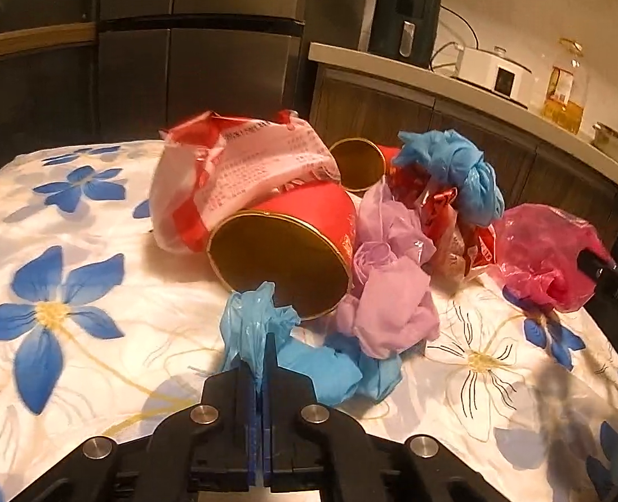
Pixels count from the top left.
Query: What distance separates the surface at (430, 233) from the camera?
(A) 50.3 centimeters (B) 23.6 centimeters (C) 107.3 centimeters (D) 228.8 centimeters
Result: B
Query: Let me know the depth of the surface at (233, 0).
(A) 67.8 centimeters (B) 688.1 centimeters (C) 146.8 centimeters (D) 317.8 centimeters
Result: A
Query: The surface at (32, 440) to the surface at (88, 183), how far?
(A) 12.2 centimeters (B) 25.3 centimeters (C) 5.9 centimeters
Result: B
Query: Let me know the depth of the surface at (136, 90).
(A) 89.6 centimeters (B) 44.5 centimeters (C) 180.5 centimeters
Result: A
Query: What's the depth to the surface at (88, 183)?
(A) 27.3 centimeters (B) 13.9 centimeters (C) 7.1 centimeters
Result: A
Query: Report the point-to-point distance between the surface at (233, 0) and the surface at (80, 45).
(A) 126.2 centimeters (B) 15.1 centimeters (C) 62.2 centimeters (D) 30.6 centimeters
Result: C
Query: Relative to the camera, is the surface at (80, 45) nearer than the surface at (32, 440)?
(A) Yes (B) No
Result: B
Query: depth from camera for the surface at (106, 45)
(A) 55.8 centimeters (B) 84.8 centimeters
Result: B
